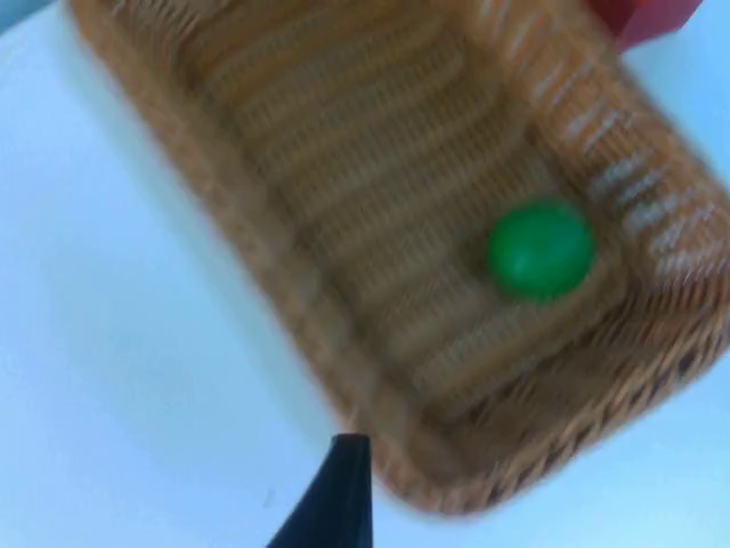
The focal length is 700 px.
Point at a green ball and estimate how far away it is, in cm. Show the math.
Location: (542, 250)
Edge pixels: (492, 276), (588, 225)
Size in pixels = √((588 − 492)² + (276 − 225)²) = 109 px
True size ≈ 5.2 cm
Depth = focal length × true size ÷ size in pixels = 700 × 5.2 ÷ 109 = 33.4 cm
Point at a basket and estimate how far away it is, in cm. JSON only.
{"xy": [286, 297], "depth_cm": 27.4}
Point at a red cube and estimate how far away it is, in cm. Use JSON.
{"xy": [645, 17], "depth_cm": 34.3}
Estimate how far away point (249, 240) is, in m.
0.28
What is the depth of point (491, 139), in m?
0.35
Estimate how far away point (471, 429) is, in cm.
30.5
